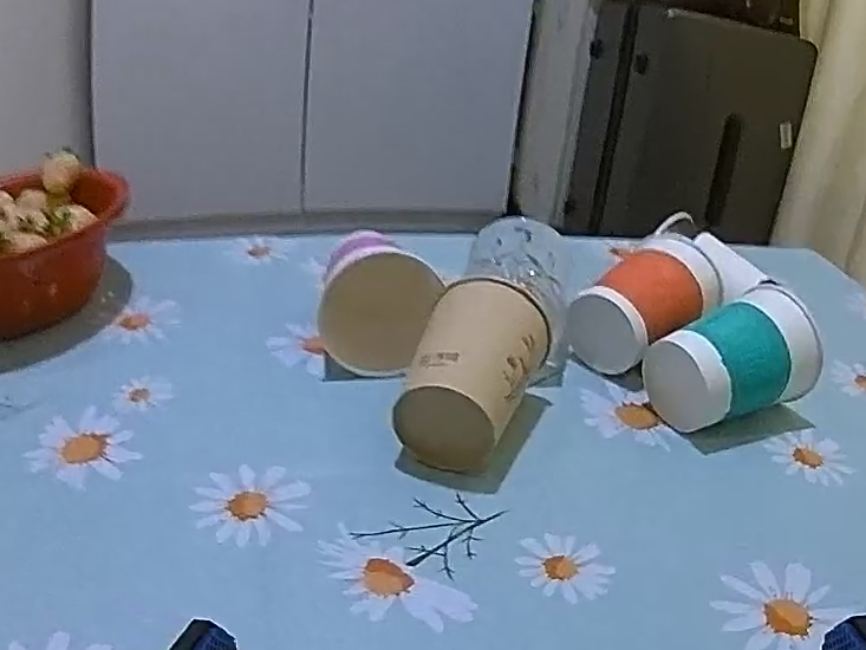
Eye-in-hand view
Operator: In relation to the brown paper cup @ (487, 335), is the teal-banded cup @ (750, 356) right or left in the image?
Robot: Right.
Operator: Relative position in the image: is the teal-banded cup @ (750, 356) right or left of the tan paper cup @ (383, 292)?
Robot: Right.
Operator: Is the width of the teal-banded cup @ (750, 356) smaller than 5 inches?
Robot: Yes.
Operator: Suppose the fingers open to 1 inch. Is the brown paper cup @ (487, 335) too wide to slip between them?
Robot: Yes.
